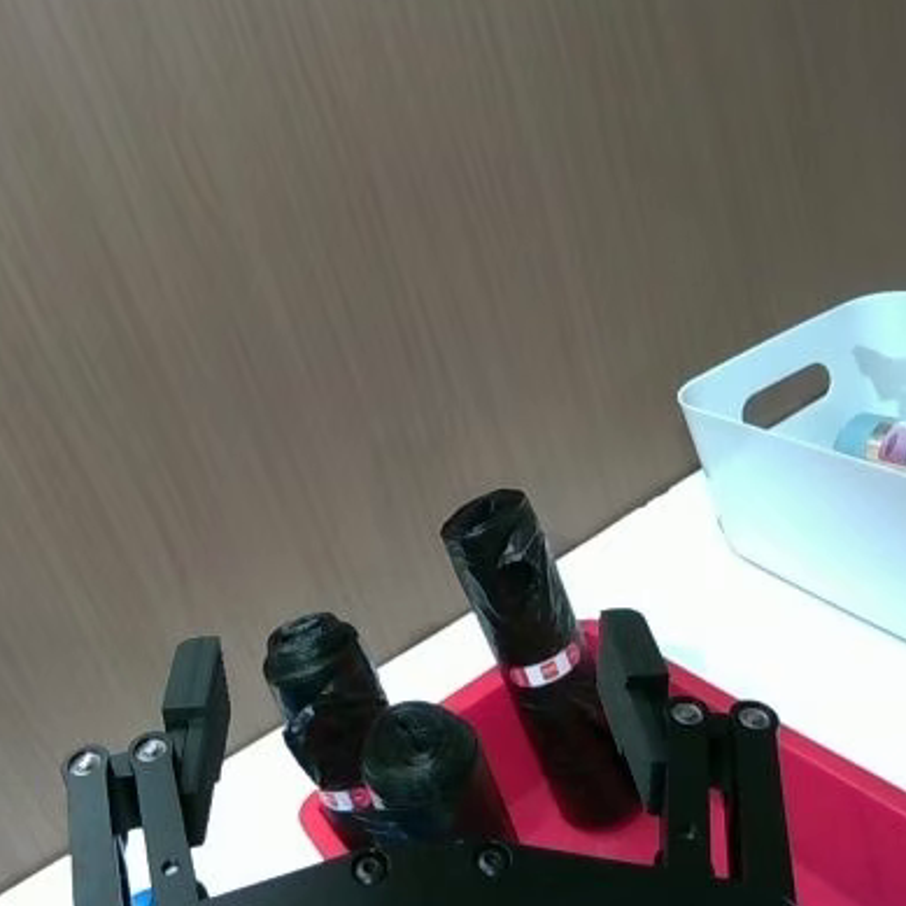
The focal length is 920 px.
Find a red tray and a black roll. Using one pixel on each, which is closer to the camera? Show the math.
Red tray: pixel (879, 855), depth ≈ 33.5 cm
Black roll: pixel (429, 779), depth ≈ 27.6 cm
Compare the depths: 27.6 < 33.5
Closer: black roll
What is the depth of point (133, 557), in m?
0.53
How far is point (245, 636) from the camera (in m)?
0.57
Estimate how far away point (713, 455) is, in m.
0.56
